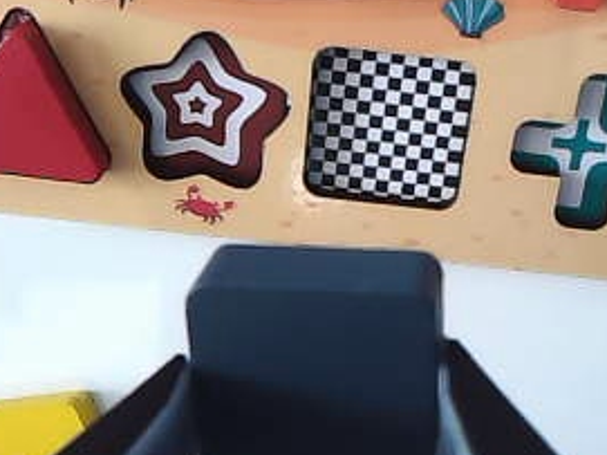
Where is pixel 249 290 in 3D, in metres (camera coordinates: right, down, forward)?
(-0.007, 0.008, 0.126)

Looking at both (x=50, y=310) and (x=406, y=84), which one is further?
(x=50, y=310)

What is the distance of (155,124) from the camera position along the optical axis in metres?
0.224

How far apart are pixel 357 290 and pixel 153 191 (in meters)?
0.112

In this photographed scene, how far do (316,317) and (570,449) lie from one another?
0.444 ft

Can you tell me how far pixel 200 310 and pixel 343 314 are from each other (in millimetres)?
18

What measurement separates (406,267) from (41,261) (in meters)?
0.129

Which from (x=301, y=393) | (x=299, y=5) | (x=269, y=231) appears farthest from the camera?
(x=269, y=231)

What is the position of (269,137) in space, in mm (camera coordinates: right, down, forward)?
(-7, -19, 220)

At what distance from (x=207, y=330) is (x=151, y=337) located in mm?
113

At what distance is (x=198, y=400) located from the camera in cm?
13.0

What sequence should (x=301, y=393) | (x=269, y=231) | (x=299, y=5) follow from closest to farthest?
1. (x=301, y=393)
2. (x=299, y=5)
3. (x=269, y=231)

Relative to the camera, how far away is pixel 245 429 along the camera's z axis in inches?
5.15

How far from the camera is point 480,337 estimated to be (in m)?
0.236

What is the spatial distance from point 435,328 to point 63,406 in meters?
0.129

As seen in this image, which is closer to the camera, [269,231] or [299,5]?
[299,5]

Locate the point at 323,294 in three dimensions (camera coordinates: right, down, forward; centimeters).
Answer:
(0.2, 0.8, 12.4)

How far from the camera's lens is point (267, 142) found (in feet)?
0.723

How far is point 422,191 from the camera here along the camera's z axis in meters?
0.224

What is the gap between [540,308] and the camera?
235 millimetres

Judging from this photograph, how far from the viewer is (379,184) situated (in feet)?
0.735

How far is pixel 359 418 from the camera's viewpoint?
12.8 centimetres
